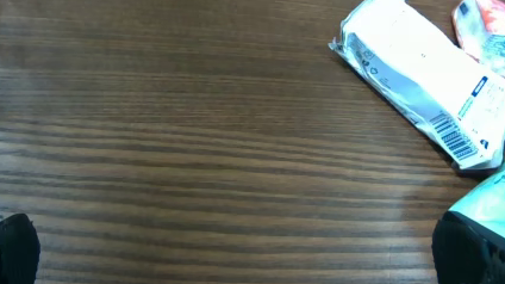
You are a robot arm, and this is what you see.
the printed barcode @ column 451, row 135 lateral side	right
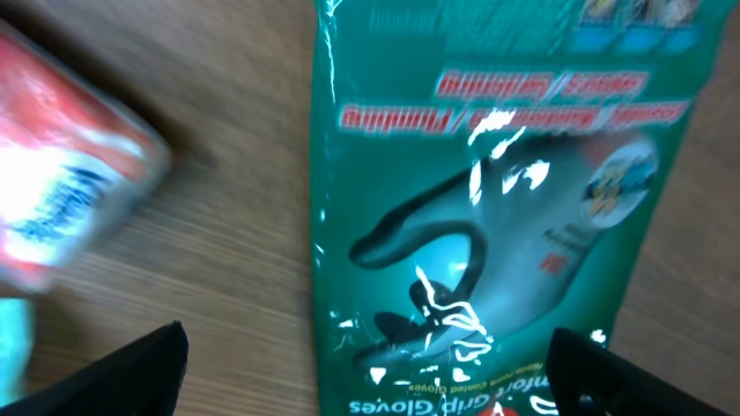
the green pack @ column 497, row 208 lateral side	right
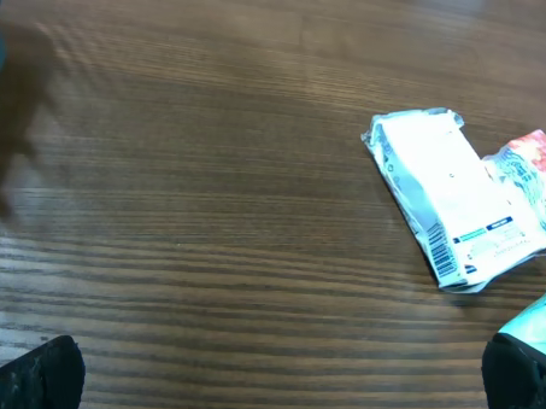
the red packet @ column 545, row 181 lateral side	right
